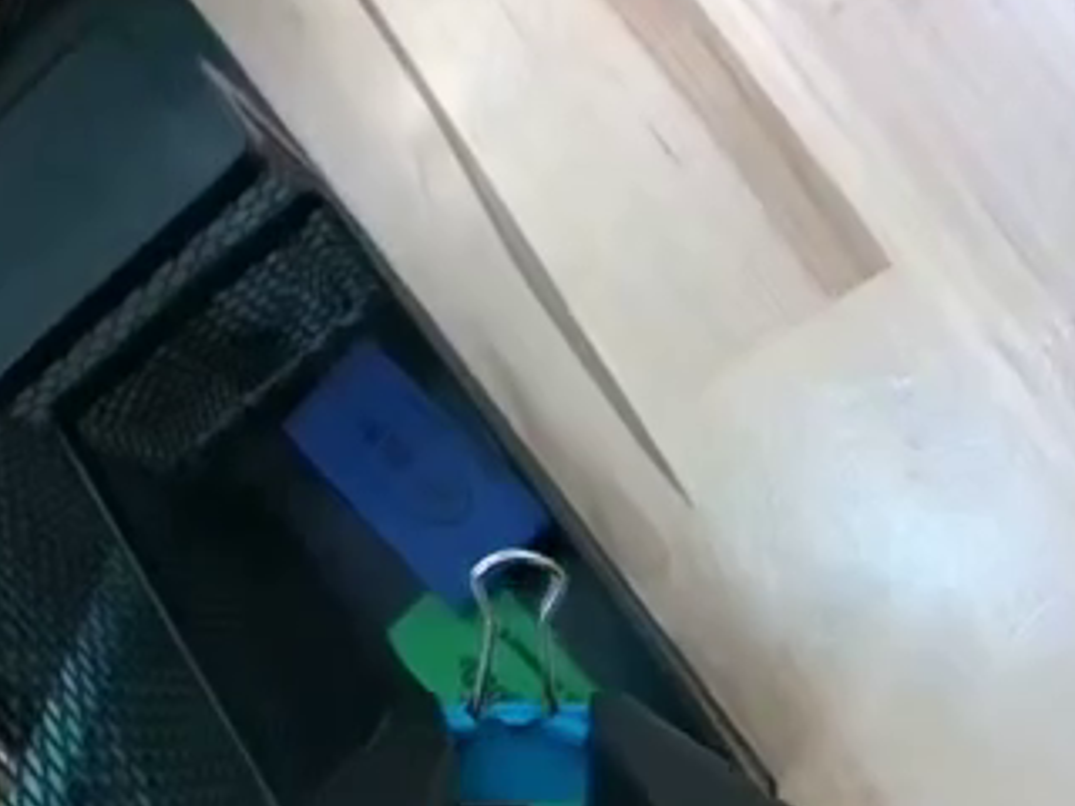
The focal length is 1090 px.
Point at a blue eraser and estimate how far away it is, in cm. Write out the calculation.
Location: (431, 491)
Opposite edges: (363, 519), (458, 428)
Apparent size = sqrt((458 - 363)^2 + (519 - 428)^2) = 132 px
True size: about 2.1 cm
Depth = focal length * true size / apparent size = 1090 * 2.1 / 132 = 17.3 cm
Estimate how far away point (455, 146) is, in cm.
19.7
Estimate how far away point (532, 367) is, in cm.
18.8
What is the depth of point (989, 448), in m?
0.163
